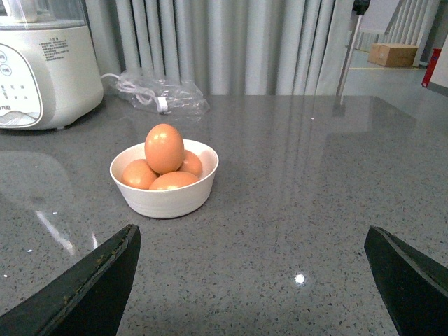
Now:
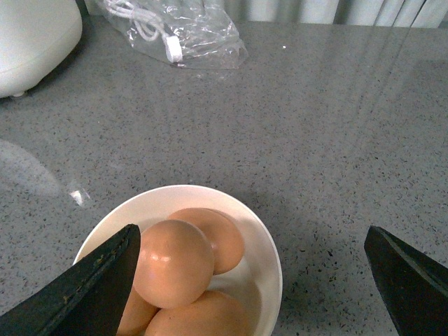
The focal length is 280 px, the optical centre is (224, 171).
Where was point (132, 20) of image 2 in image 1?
[134, 94]
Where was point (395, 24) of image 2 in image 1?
[305, 94]
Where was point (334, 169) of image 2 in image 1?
[260, 150]
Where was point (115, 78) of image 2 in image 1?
[123, 120]
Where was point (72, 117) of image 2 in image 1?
[97, 136]
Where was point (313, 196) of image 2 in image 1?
[246, 160]
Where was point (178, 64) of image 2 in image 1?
[164, 112]
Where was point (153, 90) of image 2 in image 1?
[149, 124]
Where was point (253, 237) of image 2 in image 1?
[206, 156]
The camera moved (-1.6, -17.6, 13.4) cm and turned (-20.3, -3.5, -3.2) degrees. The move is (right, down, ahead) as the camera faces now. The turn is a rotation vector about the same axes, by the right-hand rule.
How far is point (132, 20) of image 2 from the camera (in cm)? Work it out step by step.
Match in image 1: (134, 94)
Lens distortion: small
Corrected for the turn = (134, 94) rotated by (20.3, 3.5, 3.2) degrees = (146, -33)
Shift in y = -33 - 20 = -53 px
Pixels from centre = -33 - 171 = -204 px
Depth = (focal length * move down - pixels from centre * move ahead) / shift = (280 * (-17.6) - (-204) * 13.4) / (-53) = (-4928 - (-2733.6)) / (-53) = -2194.4 / (-53) = 41.4 cm
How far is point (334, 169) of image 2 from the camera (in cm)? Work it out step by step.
Match in image 1: (260, 150)
Lens distortion: small
Corrected for the turn = (260, 150) rotated by (20.3, 3.5, 3.2) degrees = (286, 45)
Shift in y = 45 - 169 = -124 px
Pixels from centre = 45 - 171 = -126 px
Depth = (focal length * move down - pixels from centre * move ahead) / shift = (280 * (-17.6) - (-126) * 13.4) / (-124) = (-4928 - (-1688.4)) / (-124) = -3239.6 / (-124) = 26.1 cm
